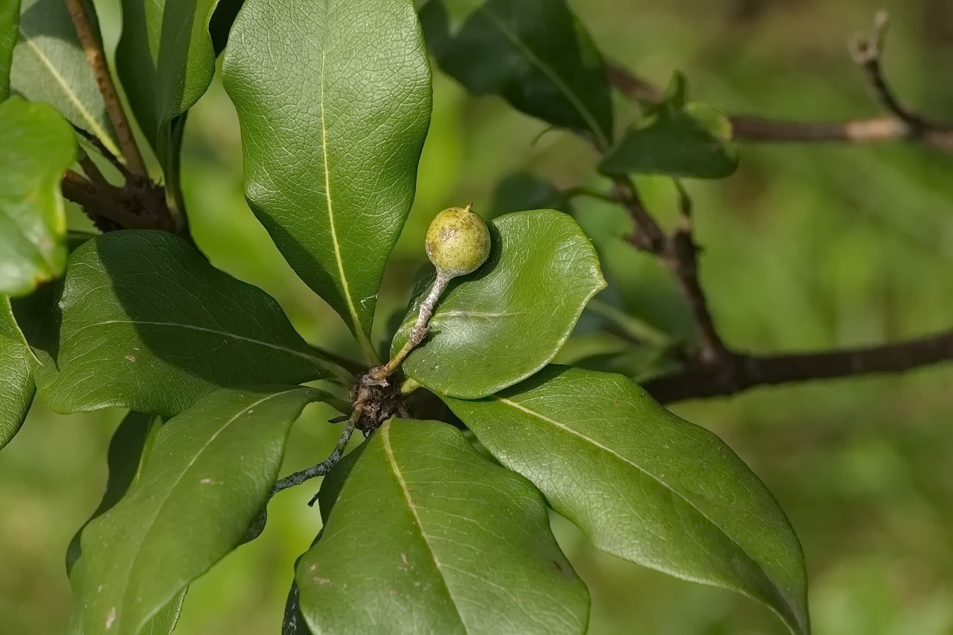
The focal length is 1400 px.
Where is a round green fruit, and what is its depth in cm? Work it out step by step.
Pixel: (457, 241)
Endpoints: (452, 276), (463, 207)
Apparent size = √((463 - 452)² + (276 - 207)²) = 70 px
Actual size ≈ 1.2 cm
Distance from the camera = focal length × actual size / apparent size = 1400 × 1.2 / 70 = 24.0 cm
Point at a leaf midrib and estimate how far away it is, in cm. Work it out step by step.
Pixel: (330, 216)
Endpoints: (324, 5), (369, 363)
Apparent size = √((369 - 324)² + (363 - 5)²) = 361 px
Actual size ≈ 6.7 cm
Distance from the camera = focal length × actual size / apparent size = 1400 × 6.7 / 361 = 26.0 cm
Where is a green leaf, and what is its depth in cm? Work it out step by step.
Pixel: (163, 331)
Endpoints: (60, 322), (331, 365)
Apparent size = √((331 - 60)² + (365 - 322)²) = 274 px
Actual size ≈ 4.8 cm
Distance from the camera = focal length × actual size / apparent size = 1400 × 4.8 / 274 = 24.5 cm
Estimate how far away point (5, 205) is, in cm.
19.9
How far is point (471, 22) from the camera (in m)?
0.318
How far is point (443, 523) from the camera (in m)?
0.225
